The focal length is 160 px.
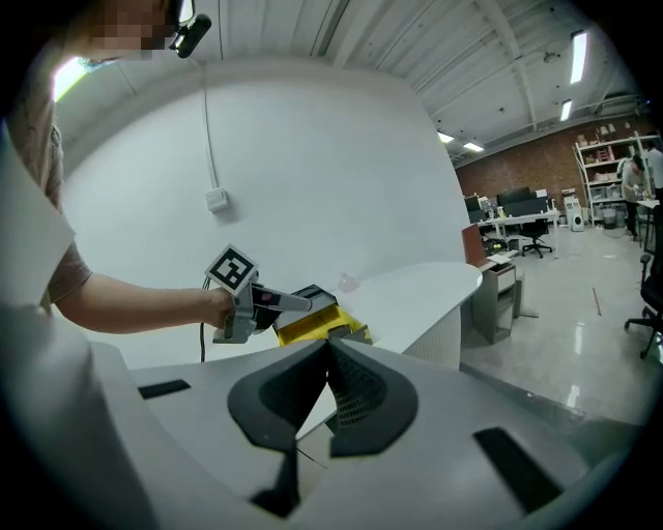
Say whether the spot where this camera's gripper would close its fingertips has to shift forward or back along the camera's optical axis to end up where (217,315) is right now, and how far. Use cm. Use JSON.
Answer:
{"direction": "forward", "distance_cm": 11.1}

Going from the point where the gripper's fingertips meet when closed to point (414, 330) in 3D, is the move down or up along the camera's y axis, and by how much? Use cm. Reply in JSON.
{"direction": "down", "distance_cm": 10.3}

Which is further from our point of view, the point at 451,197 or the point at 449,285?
the point at 451,197

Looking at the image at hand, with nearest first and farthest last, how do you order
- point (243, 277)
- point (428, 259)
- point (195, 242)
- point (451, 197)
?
point (243, 277)
point (195, 242)
point (428, 259)
point (451, 197)

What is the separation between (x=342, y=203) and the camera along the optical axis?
0.808 meters

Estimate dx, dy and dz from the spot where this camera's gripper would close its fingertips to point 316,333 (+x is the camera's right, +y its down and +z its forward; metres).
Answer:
(-0.042, 0.159, 0.327)

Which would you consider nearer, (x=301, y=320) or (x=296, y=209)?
(x=301, y=320)

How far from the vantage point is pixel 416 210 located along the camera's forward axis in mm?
1021

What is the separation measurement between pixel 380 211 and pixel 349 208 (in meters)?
0.212

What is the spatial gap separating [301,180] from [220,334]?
2.430ft

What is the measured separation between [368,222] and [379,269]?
28.3cm

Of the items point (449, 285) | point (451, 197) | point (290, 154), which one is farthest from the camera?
point (451, 197)

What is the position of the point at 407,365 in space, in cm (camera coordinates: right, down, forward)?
(3.8, 5.2, 6.6)

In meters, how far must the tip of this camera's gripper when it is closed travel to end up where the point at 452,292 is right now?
0.452

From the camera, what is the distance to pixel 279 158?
2.253 ft

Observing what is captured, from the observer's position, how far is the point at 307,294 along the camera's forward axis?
0.599 metres

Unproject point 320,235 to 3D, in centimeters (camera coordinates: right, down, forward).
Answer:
(-6.1, -13.1, 76.5)

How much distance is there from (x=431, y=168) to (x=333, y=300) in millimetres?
1435

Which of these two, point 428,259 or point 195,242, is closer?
point 195,242

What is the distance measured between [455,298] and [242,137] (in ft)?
3.685

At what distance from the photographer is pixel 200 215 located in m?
0.566

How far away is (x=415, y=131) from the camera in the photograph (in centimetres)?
108.0

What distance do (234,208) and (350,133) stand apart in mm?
837

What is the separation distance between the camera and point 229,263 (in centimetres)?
22.1

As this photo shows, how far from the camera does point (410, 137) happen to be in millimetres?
1046

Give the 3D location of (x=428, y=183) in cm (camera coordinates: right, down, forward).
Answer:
(78.2, -64.2, 109.0)

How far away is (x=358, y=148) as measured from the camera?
0.852 meters
